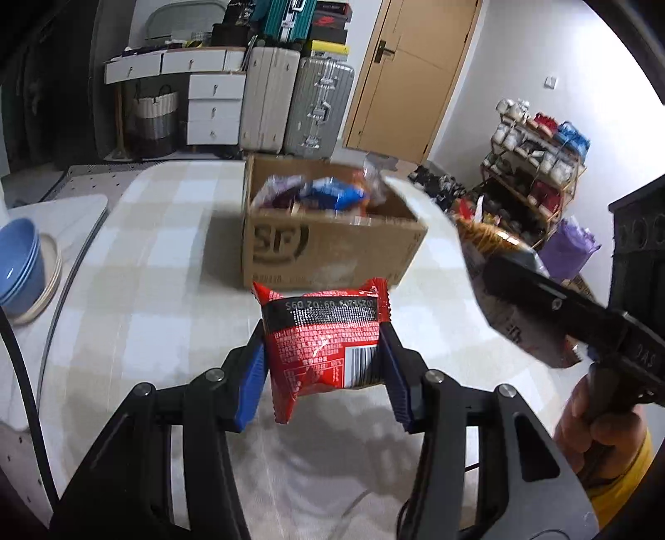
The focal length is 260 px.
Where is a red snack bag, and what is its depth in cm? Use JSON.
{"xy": [322, 338], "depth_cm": 9.4}
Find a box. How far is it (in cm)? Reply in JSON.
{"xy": [312, 250], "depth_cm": 26.2}
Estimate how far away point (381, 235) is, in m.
0.269
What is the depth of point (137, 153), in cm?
131.6
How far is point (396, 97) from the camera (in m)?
1.923
